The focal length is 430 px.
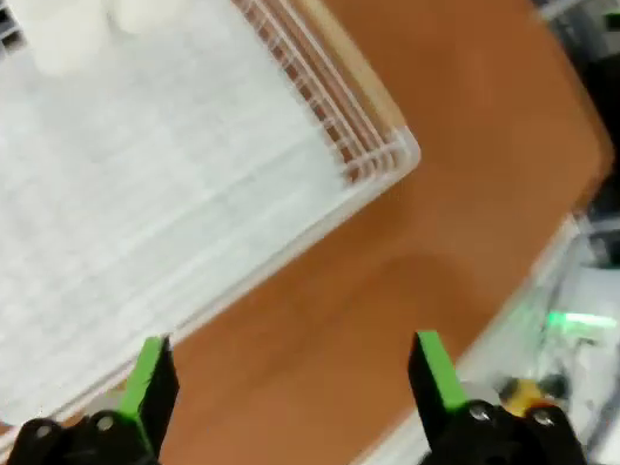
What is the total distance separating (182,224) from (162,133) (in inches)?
3.60

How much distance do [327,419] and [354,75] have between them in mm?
386

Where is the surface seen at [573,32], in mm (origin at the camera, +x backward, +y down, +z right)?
(-2131, -1252, 1694)

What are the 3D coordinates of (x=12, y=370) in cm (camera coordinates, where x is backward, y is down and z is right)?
(-30.4, 12.7, -26.7)

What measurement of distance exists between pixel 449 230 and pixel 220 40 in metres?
0.346

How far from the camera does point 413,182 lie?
0.491 m

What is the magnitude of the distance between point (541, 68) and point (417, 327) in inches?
20.26

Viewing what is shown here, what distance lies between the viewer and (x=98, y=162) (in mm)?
359

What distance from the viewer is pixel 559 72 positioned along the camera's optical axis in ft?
2.167

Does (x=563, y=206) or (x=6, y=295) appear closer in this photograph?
(x=6, y=295)

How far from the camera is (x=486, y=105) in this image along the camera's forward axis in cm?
56.0

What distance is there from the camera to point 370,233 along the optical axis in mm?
459

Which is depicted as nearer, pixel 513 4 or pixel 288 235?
pixel 288 235

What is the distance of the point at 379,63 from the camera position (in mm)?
492

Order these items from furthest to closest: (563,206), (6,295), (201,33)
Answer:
(563,206), (201,33), (6,295)

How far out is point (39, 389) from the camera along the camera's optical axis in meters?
0.312

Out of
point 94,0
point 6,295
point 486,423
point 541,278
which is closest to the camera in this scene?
point 486,423

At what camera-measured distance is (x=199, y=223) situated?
39.1 centimetres

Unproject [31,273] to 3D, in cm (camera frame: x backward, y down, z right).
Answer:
(-32.4, 3.8, -24.9)

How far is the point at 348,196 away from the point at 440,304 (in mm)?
173

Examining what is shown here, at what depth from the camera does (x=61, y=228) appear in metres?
0.340

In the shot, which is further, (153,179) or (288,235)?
(288,235)

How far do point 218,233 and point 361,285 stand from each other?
159 mm
